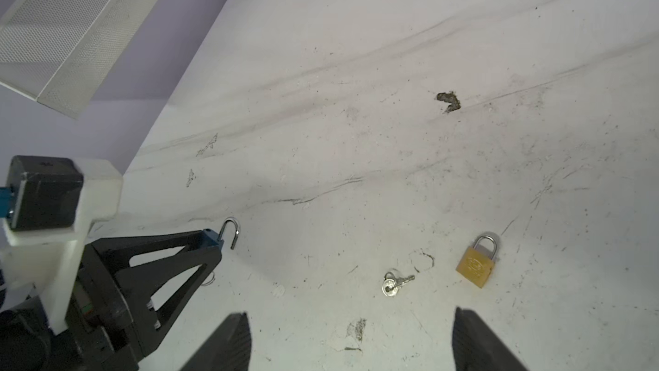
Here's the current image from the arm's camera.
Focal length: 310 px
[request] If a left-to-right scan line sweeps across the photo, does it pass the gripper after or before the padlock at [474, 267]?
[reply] before
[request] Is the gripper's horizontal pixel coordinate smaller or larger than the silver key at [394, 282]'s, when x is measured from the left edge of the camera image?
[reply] smaller
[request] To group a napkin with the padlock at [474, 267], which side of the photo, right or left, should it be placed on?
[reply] right
